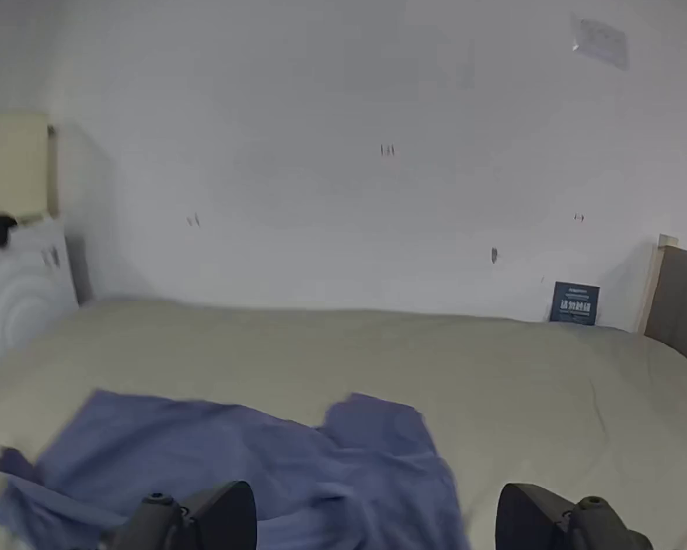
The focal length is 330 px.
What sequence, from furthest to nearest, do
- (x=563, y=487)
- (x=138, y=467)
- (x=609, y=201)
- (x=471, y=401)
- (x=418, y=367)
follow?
(x=609, y=201)
(x=418, y=367)
(x=471, y=401)
(x=138, y=467)
(x=563, y=487)

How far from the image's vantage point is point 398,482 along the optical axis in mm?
315

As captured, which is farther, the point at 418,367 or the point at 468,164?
the point at 468,164

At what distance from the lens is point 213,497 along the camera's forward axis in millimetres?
79

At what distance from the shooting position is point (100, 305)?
3.338 feet

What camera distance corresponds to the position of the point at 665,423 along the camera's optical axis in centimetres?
34.9

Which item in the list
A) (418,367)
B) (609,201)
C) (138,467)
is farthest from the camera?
(609,201)

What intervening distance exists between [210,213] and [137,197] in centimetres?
34.5

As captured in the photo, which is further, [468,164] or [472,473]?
[468,164]

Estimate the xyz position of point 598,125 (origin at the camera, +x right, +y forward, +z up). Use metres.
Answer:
(0.759, 0.776, 0.513)

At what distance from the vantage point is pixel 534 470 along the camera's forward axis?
0.33 meters

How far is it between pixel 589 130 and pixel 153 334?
137.9 centimetres

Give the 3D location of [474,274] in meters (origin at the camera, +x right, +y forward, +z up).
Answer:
(0.391, 0.952, 0.011)

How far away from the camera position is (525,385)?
0.53m

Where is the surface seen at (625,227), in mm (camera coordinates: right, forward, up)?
(901, 822, 207)

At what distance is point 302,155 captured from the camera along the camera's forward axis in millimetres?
964

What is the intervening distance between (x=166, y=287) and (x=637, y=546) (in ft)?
4.34

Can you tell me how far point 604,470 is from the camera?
0.29 m

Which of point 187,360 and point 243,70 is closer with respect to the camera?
point 187,360

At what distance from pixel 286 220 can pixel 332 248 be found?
166mm

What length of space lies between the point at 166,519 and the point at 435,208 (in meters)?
0.96

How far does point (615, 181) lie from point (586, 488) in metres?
0.96

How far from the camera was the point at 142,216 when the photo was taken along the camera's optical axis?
3.621 ft
